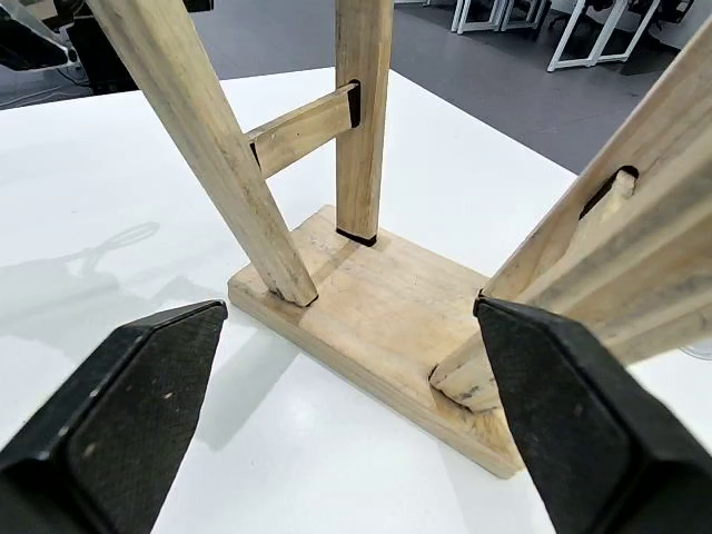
Estimate, in the real 3D scene, the distance from the surface at (x=497, y=313) to the seat board at (x=389, y=300).

The 3D distance between the surface at (x=497, y=313) and the seat board at (x=389, y=300) comes to 17.6 centimetres.

Out of the surface at (x=497, y=313) and the seat board at (x=389, y=300), which one is the farther away?

Depth comparison of the surface at (x=497, y=313) and the seat board at (x=389, y=300): the farther is the seat board at (x=389, y=300).

Find the depth of the surface at (x=243, y=346).

The depth of the surface at (x=243, y=346) is 25.7 centimetres.

Looking at this photo, what's the depth of the surface at (x=199, y=278)?

The range from the camera to the surface at (x=199, y=278) is 29.8 centimetres.

